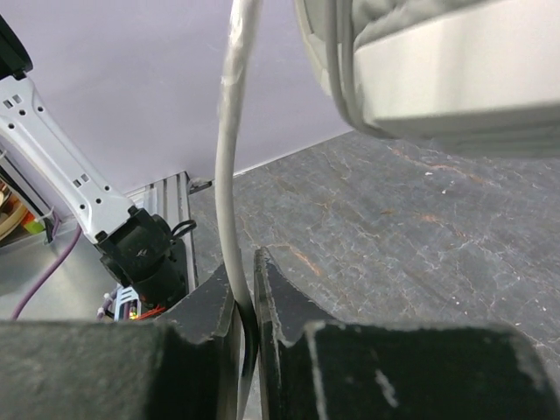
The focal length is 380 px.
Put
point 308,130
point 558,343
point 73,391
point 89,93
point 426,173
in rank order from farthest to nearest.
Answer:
point 308,130
point 89,93
point 426,173
point 558,343
point 73,391

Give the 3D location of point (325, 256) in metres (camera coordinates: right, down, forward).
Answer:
(0.062, 0.064, 0.523)

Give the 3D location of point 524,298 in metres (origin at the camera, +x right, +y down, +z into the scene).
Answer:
(0.255, 0.093, 0.413)

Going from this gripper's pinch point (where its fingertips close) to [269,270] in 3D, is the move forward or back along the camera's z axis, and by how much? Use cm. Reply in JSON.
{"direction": "back", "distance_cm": 3.4}

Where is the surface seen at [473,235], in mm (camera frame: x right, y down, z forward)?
(240, 32, 488)

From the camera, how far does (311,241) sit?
0.550 meters

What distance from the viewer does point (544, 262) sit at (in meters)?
0.438

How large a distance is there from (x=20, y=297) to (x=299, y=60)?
65.4 cm

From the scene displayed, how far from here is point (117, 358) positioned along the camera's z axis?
1.22 inches

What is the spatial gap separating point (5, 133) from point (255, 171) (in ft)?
1.375

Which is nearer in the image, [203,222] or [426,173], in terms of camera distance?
[426,173]

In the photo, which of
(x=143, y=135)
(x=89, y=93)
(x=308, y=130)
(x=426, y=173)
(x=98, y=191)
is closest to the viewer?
(x=98, y=191)

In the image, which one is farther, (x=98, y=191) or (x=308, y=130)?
(x=308, y=130)

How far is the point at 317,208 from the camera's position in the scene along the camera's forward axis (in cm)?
59.7

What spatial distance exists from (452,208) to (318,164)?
241mm

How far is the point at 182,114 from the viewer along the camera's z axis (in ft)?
2.339

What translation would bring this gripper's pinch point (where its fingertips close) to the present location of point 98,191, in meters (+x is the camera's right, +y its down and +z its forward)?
(-0.199, -0.039, 0.276)

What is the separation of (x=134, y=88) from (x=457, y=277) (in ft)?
1.942

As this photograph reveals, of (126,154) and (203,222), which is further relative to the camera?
(126,154)

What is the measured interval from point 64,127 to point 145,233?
0.373m

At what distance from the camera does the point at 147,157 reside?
747 mm

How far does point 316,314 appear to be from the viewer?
0.272ft

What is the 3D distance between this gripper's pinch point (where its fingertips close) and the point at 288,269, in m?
0.379

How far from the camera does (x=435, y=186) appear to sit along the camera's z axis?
56.8cm

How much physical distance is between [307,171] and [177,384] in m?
0.644

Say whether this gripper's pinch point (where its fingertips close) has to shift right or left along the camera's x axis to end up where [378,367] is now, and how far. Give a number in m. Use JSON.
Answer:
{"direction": "right", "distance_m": 0.021}

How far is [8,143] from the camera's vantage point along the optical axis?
2.141 feet
